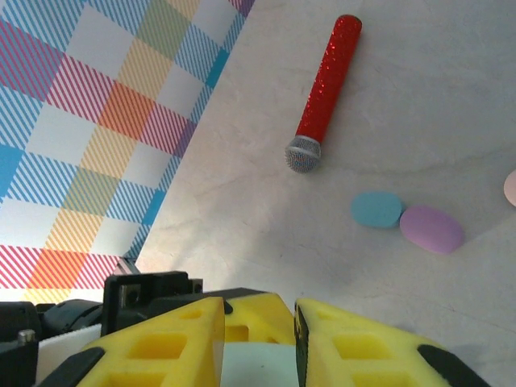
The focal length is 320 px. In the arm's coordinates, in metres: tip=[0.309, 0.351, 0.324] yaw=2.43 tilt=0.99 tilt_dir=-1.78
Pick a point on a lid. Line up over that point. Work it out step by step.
Lid: at (258, 367)
Going straight down, the gripper lands at: (435, 312)
Offset right in the picture ≈ -0.018 m
Offset up in the picture ≈ -0.018 m
Picture right, in the arm's axes = (cos(yaw), sin(yaw)) = (cos(2.43), sin(2.43)) = (-0.757, 0.653)
Picture up, in the arm's axes = (-sin(yaw), cos(yaw)) = (-0.653, -0.757)
Move = offset right * picture right + offset up * picture up = -0.018 * (-0.757, 0.653) + (-0.018) * (-0.653, -0.757) = (0.025, 0.002) m
New position = tip + move = (0.309, 0.351) + (0.025, 0.002) = (0.334, 0.353) m
Distance to move = sqrt(0.025^2 + 0.002^2) = 0.025 m
Already lined up (within 0.02 m)? 0.025 >= 0.02, so no
